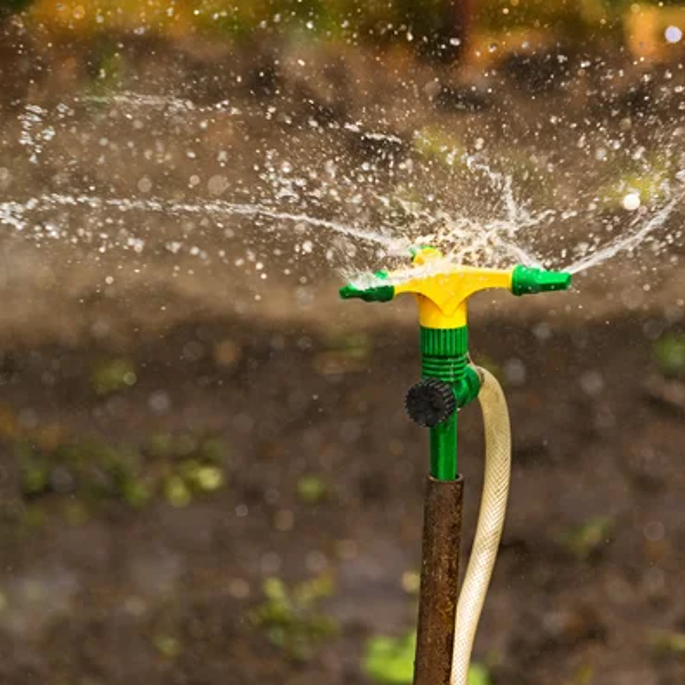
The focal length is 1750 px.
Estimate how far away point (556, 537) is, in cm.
174.5
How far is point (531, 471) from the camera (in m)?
1.728
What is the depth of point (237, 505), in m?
1.759
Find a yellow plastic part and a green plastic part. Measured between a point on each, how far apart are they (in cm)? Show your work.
Yellow plastic part: pixel (448, 289), depth ≈ 127.9 cm
Green plastic part: pixel (464, 391), depth ≈ 129.0 cm
Gap in the image plane ≈ 7.6 cm
Depth gap = 129.0 - 127.9 = 1.1 cm
Straight-line distance = sqrt(gap in the image plane^2 + depth gap^2) = sqrt(7.6^2 + 1.1^2) = 7.7 cm
